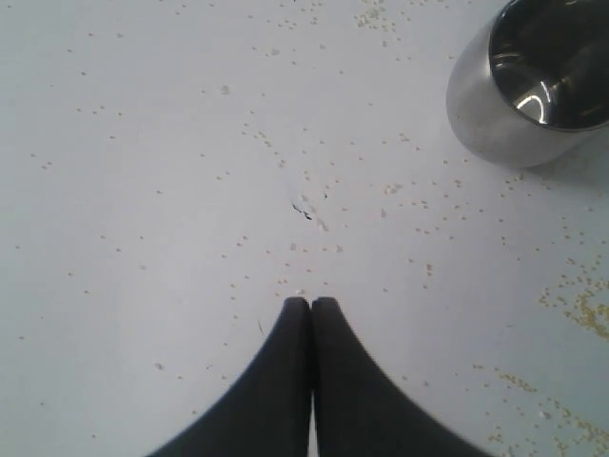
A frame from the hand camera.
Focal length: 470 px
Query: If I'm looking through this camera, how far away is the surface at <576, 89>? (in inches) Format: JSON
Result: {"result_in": 9.3}
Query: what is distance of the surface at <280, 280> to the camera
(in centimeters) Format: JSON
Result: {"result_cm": 26.8}
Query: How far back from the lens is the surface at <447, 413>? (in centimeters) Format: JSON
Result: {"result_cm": 25.5}
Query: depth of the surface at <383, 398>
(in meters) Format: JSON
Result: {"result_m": 0.073}
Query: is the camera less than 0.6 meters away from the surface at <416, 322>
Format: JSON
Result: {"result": true}
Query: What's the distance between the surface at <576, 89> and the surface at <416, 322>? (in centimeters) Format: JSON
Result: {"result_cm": 14.5}
